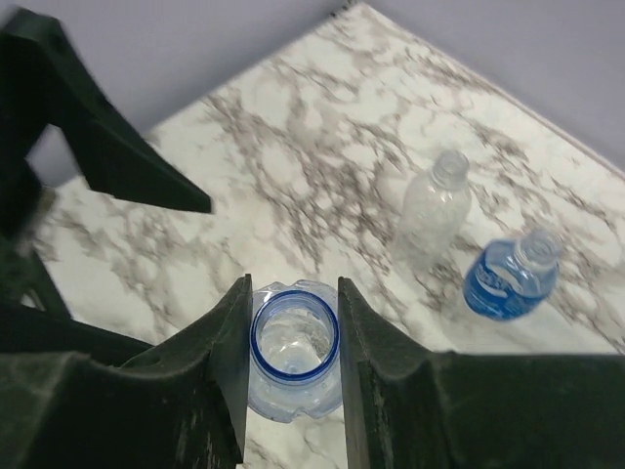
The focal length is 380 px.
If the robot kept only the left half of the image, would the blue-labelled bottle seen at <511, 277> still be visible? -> No.
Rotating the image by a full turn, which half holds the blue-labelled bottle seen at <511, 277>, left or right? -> Right.
